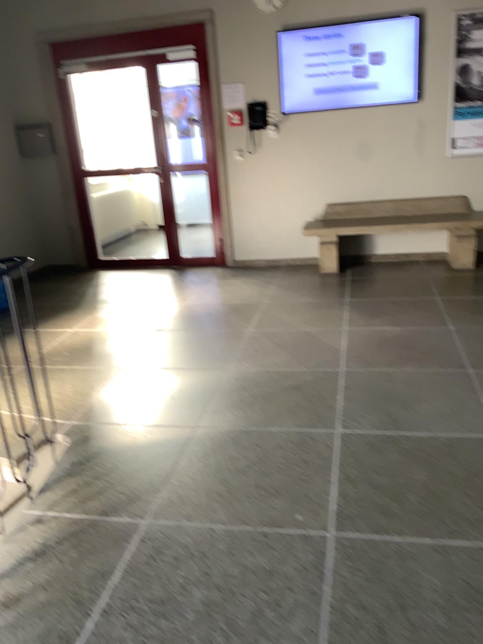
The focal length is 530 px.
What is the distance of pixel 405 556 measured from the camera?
5.69 ft

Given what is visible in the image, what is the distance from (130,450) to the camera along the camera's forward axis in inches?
98.1

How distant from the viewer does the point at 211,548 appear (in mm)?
1852

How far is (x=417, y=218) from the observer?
4.89 m

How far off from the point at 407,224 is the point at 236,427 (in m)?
3.11

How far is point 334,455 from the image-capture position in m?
2.31

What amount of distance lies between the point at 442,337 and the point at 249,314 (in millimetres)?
1458

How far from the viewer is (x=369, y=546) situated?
1.79m

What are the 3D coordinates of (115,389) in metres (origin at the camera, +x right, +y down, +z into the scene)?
(-0.74, 0.41, 3.10)

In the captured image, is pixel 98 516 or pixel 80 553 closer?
pixel 80 553

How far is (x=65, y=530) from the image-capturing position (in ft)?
6.55

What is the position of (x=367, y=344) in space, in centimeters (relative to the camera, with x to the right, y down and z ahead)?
(80, 16, 342)

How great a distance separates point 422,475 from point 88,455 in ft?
4.84

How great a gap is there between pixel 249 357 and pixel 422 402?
114 cm

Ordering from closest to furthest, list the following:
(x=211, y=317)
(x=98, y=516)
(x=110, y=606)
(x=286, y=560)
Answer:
1. (x=110, y=606)
2. (x=286, y=560)
3. (x=98, y=516)
4. (x=211, y=317)

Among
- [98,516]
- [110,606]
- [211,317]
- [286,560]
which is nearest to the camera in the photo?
[110,606]

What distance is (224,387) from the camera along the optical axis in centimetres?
304

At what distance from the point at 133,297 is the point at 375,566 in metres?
3.63

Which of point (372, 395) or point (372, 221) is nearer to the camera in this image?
point (372, 395)

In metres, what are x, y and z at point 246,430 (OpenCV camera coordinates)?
(0.02, 0.53, 2.59)

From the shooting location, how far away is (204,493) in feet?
7.05

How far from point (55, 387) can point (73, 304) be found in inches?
68.9
